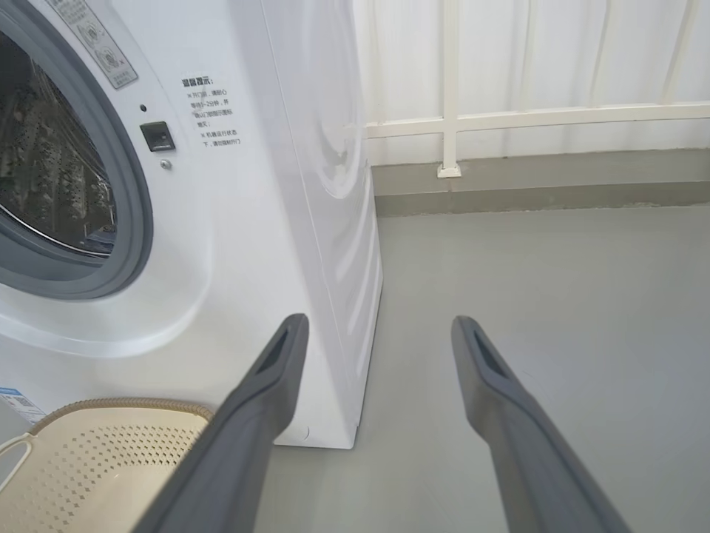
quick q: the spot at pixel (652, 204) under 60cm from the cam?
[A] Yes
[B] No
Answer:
B
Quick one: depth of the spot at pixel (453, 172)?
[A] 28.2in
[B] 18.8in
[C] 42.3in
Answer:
C
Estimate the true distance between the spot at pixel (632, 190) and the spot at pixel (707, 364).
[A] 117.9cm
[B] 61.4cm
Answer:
B
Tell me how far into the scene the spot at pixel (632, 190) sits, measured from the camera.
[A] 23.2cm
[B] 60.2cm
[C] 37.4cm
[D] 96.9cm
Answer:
D
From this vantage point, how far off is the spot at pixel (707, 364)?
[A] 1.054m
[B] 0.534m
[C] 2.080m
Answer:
B
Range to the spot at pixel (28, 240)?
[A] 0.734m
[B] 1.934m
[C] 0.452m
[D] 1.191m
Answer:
C
